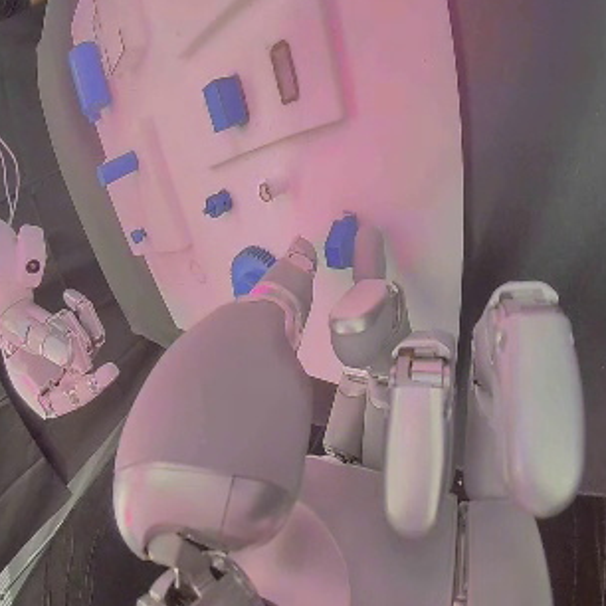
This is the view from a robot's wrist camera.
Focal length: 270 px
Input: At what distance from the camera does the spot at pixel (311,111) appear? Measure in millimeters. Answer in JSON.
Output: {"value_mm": 116}
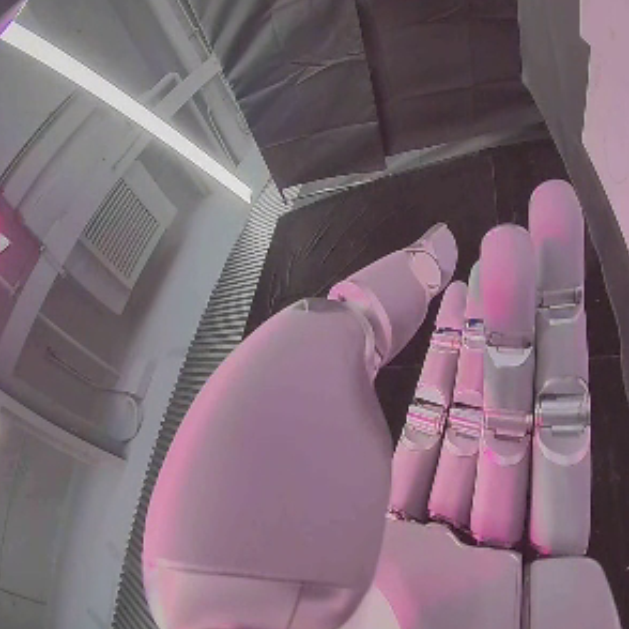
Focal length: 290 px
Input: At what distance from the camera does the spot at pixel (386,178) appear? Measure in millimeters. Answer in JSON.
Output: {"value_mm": 1198}
